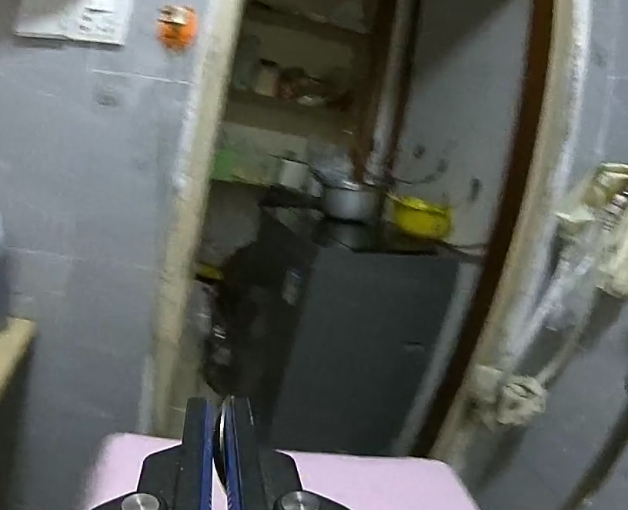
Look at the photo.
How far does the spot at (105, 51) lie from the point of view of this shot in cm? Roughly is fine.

61 cm

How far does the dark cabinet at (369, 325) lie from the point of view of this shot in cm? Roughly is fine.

130 cm

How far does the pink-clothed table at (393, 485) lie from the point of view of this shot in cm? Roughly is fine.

55 cm

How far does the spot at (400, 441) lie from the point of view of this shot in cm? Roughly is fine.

148 cm

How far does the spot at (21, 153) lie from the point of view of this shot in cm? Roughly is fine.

61 cm

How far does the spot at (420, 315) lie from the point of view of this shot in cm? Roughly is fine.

137 cm

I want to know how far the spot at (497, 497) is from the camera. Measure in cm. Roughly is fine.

101 cm

